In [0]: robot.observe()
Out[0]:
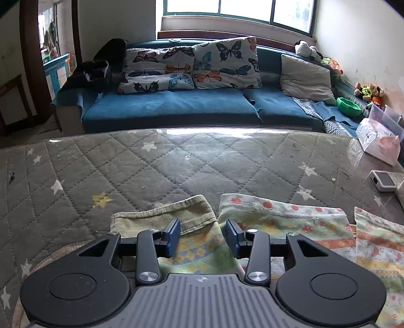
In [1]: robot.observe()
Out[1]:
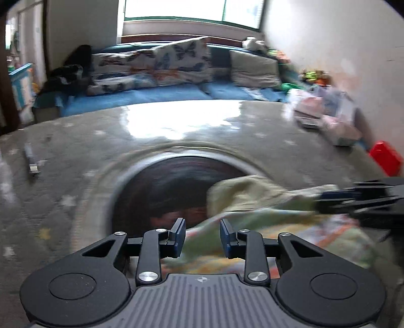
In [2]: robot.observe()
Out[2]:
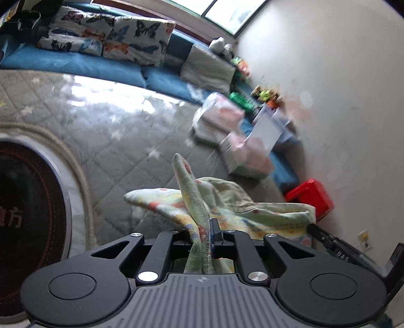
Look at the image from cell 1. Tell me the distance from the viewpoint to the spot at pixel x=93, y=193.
That's 23.4cm.

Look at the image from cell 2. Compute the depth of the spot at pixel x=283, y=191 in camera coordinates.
Depth: 138.2cm.

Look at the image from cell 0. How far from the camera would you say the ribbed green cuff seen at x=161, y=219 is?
Maybe 17.7cm.

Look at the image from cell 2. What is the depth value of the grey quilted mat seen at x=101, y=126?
27.8cm from the camera.

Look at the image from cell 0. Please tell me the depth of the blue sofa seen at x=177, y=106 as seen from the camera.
Roughly 106.1cm from the viewpoint.

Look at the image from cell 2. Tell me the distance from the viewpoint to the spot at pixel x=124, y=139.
Estimated at 29.3cm.

